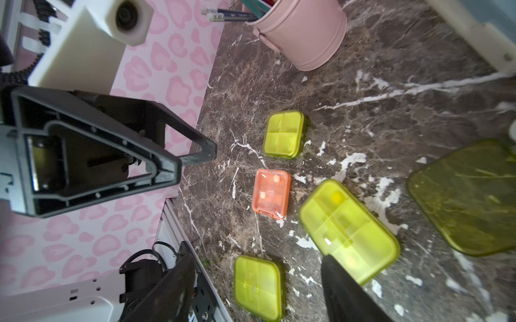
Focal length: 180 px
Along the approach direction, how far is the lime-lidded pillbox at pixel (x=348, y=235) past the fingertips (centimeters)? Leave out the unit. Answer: 7.7
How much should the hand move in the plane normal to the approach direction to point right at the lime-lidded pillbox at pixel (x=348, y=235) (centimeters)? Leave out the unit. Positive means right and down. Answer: (9.7, 6.4)
